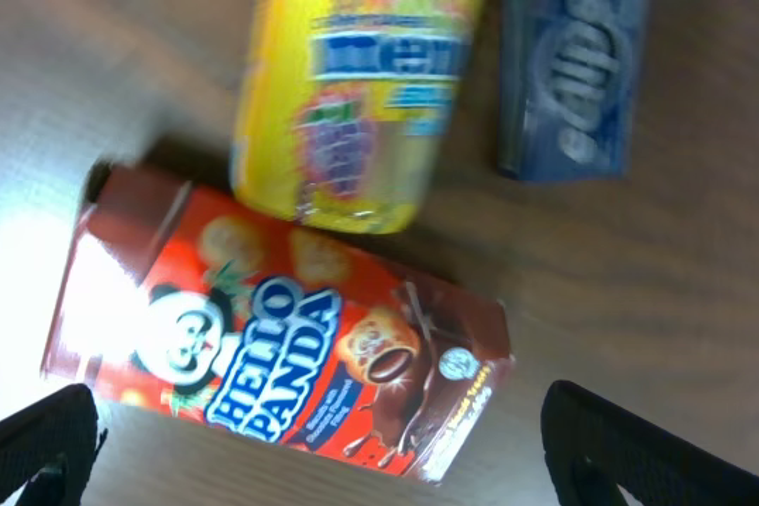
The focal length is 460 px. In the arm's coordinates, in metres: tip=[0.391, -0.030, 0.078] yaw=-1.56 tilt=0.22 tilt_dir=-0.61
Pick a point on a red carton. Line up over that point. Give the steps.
Red carton: at (236, 324)
Where the gripper would land: (292, 330)
Offset right in the picture ~ -0.017 m
Offset up in the picture ~ 0.003 m
Picture right, in the arm's axes = (cos(yaw), sin(yaw)) = (cos(-1.56), sin(-1.56)) = (0.011, -1.000)
Picture up, in the arm's axes = (-sin(yaw), cos(yaw)) = (1.000, 0.011)
Move = offset right * picture right + offset up * picture up = -0.017 * (0.011, -1.000) + 0.003 * (1.000, 0.011) = (0.003, 0.017) m
New position = tip + move = (0.391, -0.030) + (0.003, 0.017) = (0.394, -0.013) m
Distance to move = sqrt(0.003**2 + 0.017**2) = 0.017 m
Lined up before the move (within 0.02 m)? 0.017 < 0.02, so yes
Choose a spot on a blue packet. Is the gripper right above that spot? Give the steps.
Blue packet: at (572, 44)
Where the gripper would land: (292, 330)
Offset right in the picture ~ 0.089 m
Offset up in the picture ~ 0.086 m
Picture right, in the arm's axes = (cos(yaw), sin(yaw)) = (cos(-1.56), sin(-1.56)) = (0.011, -1.000)
Picture up, in the arm's axes = (-sin(yaw), cos(yaw)) = (1.000, 0.011)
Move = offset right * picture right + offset up * picture up = 0.089 * (0.011, -1.000) + 0.086 * (1.000, 0.011) = (0.087, -0.088) m
New position = tip + move = (0.391, -0.030) + (0.087, -0.088) = (0.478, -0.118) m
Distance to move = sqrt(0.087**2 + (-0.088)**2) = 0.124 m
Lined up (within 0.02 m)? 0.124 >= 0.02, so no
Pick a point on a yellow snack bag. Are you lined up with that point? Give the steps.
Yellow snack bag: at (359, 61)
Where the gripper would land: (292, 330)
Offset right in the picture ~ 0.015 m
Offset up in the picture ~ 0.075 m
Picture right, in the arm's axes = (cos(yaw), sin(yaw)) = (cos(-1.56), sin(-1.56)) = (0.011, -1.000)
Picture up, in the arm's axes = (-sin(yaw), cos(yaw)) = (1.000, 0.011)
Move = offset right * picture right + offset up * picture up = 0.015 * (0.011, -1.000) + 0.075 * (1.000, 0.011) = (0.075, -0.014) m
New position = tip + move = (0.391, -0.030) + (0.075, -0.014) = (0.466, -0.044) m
Distance to move = sqrt(0.075**2 + (-0.014)**2) = 0.076 m
Lined up (within 0.02 m)? 0.076 >= 0.02, so no
